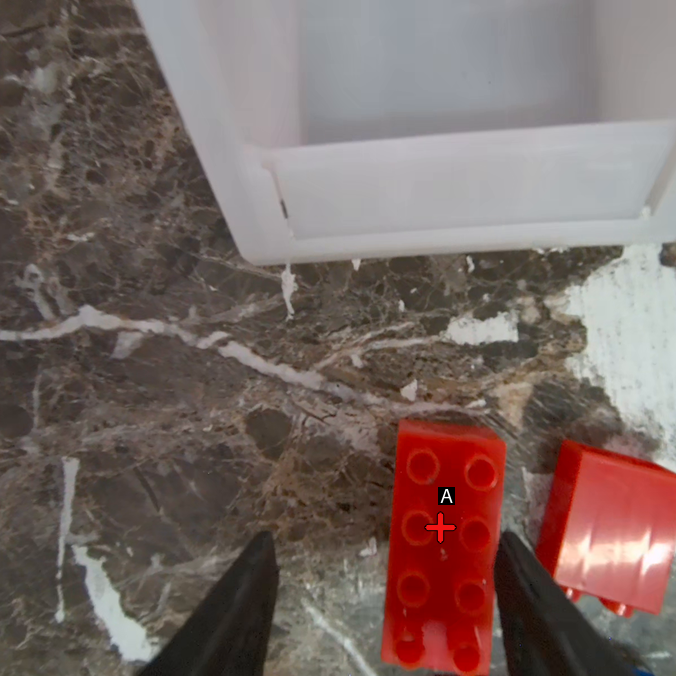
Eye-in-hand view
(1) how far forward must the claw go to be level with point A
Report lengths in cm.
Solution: around 1.4 cm
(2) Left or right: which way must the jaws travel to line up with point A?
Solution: right
